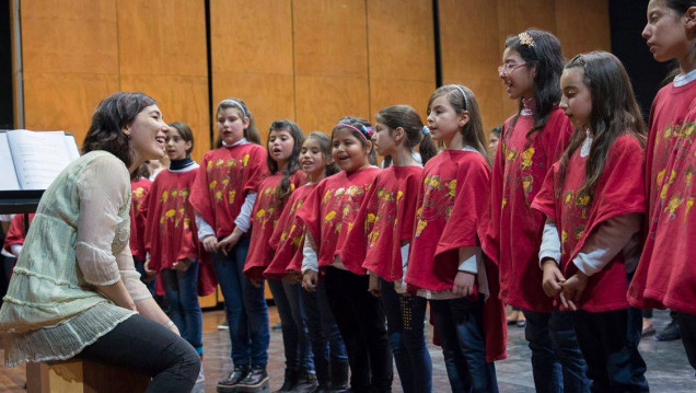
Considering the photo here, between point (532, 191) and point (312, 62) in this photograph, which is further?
point (312, 62)

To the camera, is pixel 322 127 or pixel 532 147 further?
pixel 322 127

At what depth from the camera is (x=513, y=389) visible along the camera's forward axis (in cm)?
375

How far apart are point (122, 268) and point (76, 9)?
4931 mm

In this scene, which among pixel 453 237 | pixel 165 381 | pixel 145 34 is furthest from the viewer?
pixel 145 34

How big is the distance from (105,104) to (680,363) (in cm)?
329

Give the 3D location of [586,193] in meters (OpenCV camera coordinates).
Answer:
(0.72, -0.01, 2.36)

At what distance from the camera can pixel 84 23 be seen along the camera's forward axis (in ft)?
22.8

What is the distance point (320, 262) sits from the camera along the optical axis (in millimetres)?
3662

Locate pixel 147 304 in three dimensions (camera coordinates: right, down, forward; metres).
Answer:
(-0.68, 0.37, 2.65)

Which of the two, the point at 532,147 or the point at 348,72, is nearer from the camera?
the point at 532,147

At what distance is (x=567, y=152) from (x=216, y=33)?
550 cm

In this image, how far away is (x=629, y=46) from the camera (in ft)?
27.6

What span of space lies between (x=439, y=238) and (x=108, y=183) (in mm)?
1252

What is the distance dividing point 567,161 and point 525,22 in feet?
20.9

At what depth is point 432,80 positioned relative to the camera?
325 inches

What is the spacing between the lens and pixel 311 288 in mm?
3686

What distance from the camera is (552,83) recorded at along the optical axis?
108 inches

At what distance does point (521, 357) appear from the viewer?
4.54 meters

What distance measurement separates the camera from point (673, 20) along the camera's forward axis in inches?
81.8

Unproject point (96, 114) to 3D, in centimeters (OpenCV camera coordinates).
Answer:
(-86, -28, 268)

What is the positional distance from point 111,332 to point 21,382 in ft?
8.82

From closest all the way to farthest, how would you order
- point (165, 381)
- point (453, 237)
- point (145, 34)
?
point (165, 381) → point (453, 237) → point (145, 34)
